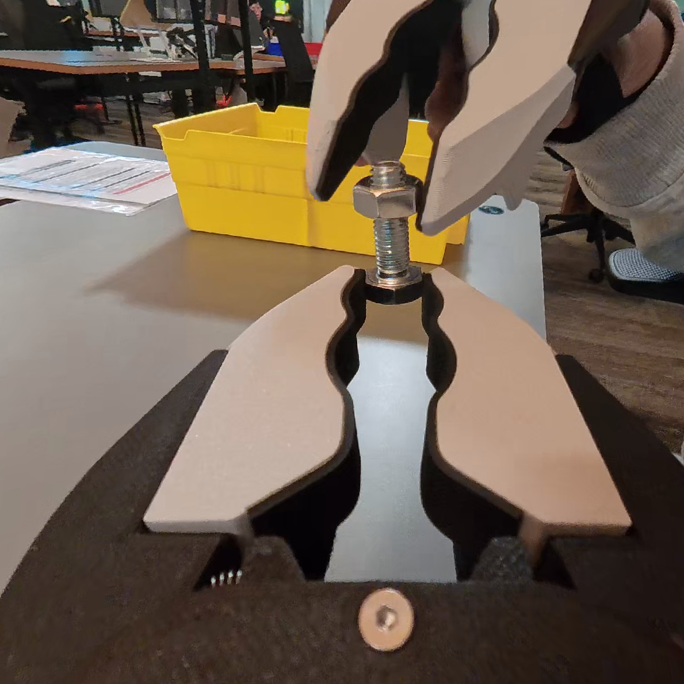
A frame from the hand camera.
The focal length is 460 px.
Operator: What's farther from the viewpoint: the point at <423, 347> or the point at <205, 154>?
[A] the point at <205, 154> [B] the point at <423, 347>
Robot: A
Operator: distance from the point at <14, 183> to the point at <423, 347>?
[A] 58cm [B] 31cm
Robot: A
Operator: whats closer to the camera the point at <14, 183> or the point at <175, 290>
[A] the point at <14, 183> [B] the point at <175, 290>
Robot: B
